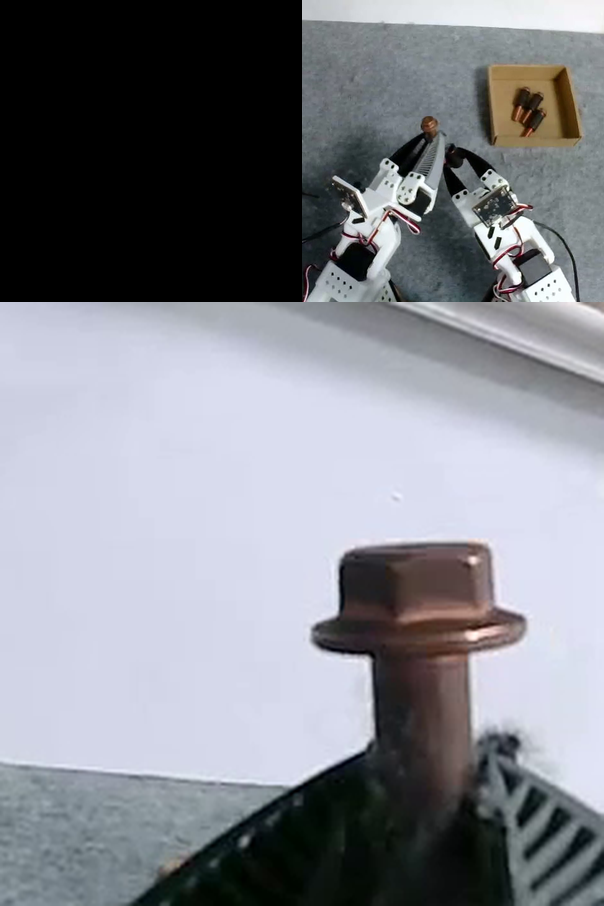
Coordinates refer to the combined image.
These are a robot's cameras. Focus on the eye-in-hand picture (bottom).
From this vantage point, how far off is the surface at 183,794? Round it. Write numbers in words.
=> Fifty-four centimetres.
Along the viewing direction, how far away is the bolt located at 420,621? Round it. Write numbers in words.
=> Twelve centimetres.
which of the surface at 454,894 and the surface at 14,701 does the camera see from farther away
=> The surface at 14,701.
